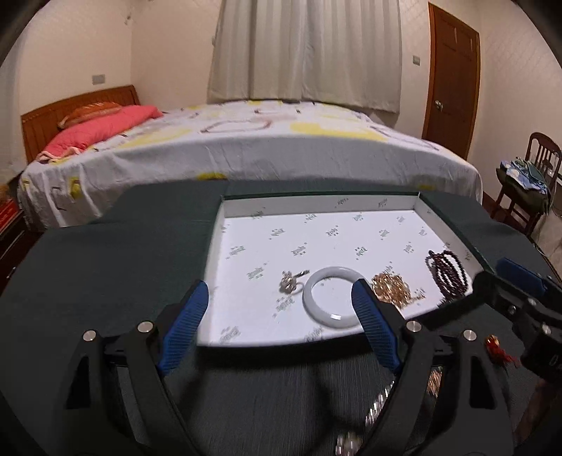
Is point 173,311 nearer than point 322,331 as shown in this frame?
Yes

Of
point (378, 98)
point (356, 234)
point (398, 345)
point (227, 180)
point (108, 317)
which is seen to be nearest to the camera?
point (398, 345)

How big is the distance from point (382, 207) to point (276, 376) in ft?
0.95

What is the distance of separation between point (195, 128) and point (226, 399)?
730mm

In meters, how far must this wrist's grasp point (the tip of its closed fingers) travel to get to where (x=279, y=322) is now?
0.07

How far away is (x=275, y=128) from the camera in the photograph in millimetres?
546

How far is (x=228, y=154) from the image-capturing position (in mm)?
478

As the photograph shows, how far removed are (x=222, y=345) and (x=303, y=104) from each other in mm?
1667

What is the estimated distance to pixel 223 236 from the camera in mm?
270

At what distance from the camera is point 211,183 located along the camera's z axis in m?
0.46

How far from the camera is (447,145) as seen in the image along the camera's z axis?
174.0 centimetres

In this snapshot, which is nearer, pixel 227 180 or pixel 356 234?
pixel 356 234

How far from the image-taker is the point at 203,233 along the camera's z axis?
0.917 ft

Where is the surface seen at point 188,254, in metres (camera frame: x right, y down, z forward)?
(-0.112, 0.033, 0.245)

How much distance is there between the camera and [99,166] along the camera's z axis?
0.48 meters

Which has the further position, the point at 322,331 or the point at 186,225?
the point at 186,225

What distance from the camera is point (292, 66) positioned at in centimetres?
138.5

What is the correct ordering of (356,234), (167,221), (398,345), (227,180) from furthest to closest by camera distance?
(227,180), (167,221), (356,234), (398,345)

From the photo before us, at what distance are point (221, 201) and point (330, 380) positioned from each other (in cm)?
24.7

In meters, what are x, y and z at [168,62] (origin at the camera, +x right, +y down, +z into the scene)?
(-1.030, -1.511, 1.351)

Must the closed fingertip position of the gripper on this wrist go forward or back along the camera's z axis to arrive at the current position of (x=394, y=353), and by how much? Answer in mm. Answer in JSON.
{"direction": "back", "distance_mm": 70}

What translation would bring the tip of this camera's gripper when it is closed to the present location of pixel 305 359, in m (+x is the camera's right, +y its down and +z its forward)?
(0.020, 0.071, 0.018)

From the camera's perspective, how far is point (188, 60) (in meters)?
1.37

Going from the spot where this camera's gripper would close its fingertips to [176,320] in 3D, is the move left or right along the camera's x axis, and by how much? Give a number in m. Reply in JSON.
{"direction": "left", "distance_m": 0.042}

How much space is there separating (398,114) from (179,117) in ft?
6.07

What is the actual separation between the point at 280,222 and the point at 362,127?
1.865 feet

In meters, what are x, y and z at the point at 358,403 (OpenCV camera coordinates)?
(0.058, 0.132, 0.113)
